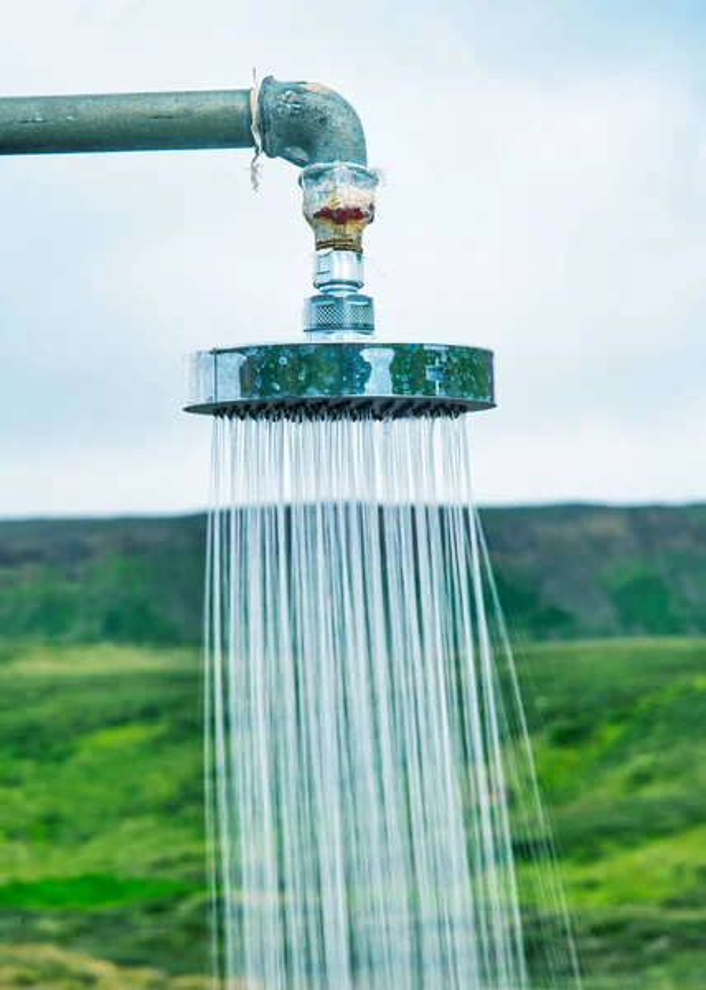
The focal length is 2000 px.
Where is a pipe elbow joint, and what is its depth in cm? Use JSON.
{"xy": [309, 124], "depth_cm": 84.7}
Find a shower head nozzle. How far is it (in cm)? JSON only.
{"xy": [340, 380], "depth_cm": 77.1}
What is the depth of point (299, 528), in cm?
82.0
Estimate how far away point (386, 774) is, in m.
0.844
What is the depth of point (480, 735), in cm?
89.8
